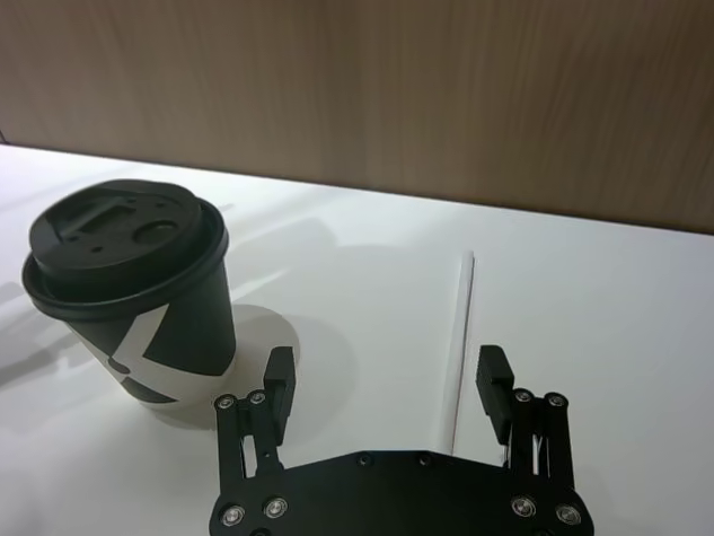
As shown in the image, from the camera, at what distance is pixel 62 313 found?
0.598ft

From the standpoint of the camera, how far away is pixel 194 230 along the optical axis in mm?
201

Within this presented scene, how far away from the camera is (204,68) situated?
40.6 cm

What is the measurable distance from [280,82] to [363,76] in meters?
0.079

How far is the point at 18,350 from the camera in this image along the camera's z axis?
0.294 m

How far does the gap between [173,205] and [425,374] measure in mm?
170

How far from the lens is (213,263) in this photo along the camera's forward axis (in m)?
0.202

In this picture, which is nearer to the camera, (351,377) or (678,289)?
(351,377)

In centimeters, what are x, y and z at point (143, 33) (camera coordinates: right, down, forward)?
(-19.7, -21.6, 40.5)

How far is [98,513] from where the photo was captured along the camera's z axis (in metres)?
0.211

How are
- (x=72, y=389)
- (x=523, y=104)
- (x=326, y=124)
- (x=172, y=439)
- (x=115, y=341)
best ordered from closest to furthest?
(x=115, y=341) → (x=172, y=439) → (x=72, y=389) → (x=523, y=104) → (x=326, y=124)

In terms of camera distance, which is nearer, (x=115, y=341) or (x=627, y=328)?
(x=115, y=341)

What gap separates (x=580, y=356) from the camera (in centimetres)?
27.4

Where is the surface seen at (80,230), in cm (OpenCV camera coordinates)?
(-12.7, -1.7, 20.3)

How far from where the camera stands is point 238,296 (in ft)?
1.080

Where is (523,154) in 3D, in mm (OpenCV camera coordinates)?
(135, -92, 356)

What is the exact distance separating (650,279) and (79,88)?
0.570 metres

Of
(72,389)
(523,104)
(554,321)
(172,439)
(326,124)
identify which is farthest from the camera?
(326,124)

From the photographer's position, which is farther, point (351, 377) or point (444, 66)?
point (444, 66)

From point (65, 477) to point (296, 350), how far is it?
13.7 cm

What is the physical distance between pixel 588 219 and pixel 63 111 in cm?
56.0

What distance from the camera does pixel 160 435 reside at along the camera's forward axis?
0.241 m

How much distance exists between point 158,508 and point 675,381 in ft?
0.950
